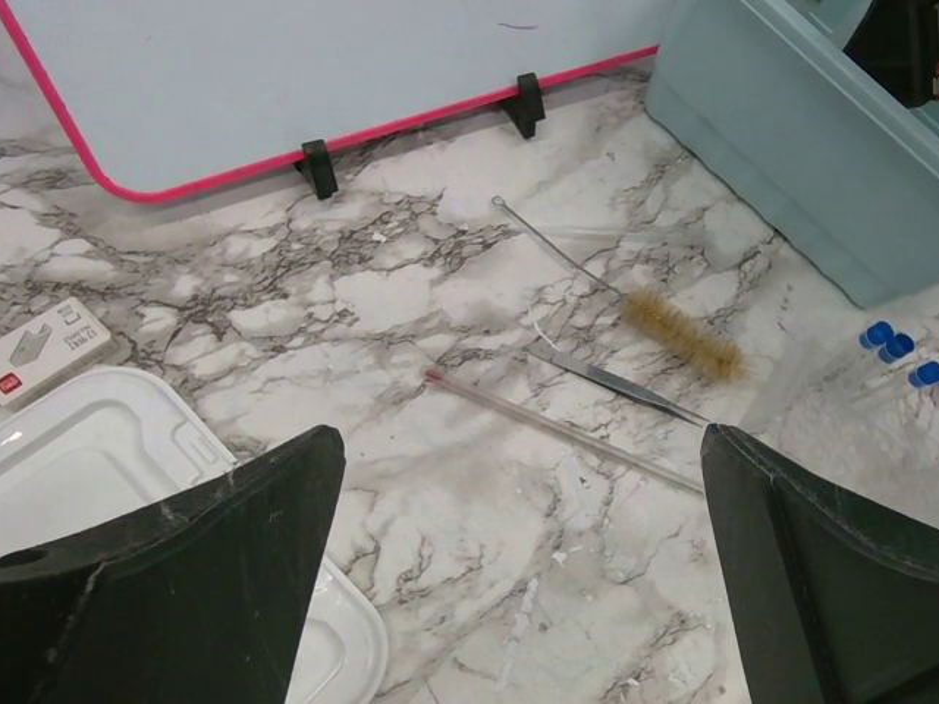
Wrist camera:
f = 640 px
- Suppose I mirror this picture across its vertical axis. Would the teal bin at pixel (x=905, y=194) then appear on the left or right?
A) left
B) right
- A
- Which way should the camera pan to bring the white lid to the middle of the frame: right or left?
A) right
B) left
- B
